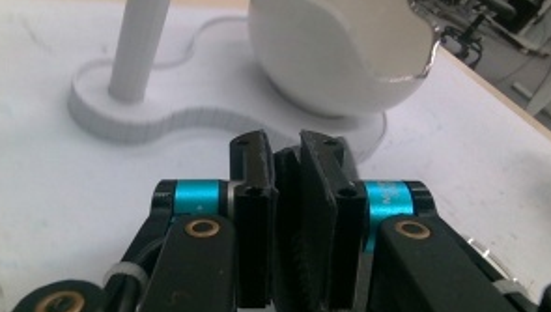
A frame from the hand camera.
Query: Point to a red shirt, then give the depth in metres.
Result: No red shirt in view, so I can't say.
Query: At which pixel can you see the bowl, and how far away, in metres?
Result: (x=340, y=30), 0.23 m
Query: Looking at this photo, what's the depth of the point at (x=223, y=200)? Round it.
Result: ~0.08 m.
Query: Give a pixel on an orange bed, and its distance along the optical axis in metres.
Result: I can't find the orange bed in this picture.
Query: camera distance: the point at (x=68, y=232) less than the point at (x=475, y=49)? (yes/no)
Result: Yes.
